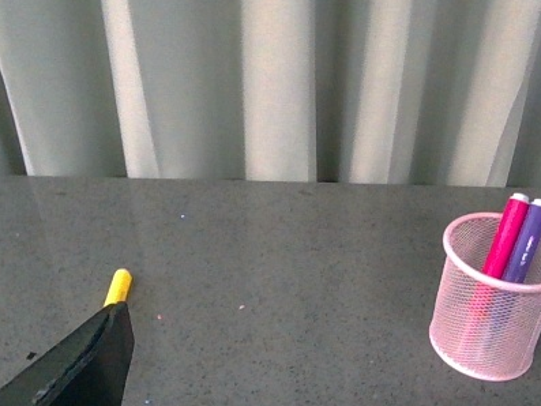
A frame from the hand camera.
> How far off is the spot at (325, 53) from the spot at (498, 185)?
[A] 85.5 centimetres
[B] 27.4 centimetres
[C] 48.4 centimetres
B
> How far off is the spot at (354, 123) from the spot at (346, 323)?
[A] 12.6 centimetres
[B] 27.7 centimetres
B
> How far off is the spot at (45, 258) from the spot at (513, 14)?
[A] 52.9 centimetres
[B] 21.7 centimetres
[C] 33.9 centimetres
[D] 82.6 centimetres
A
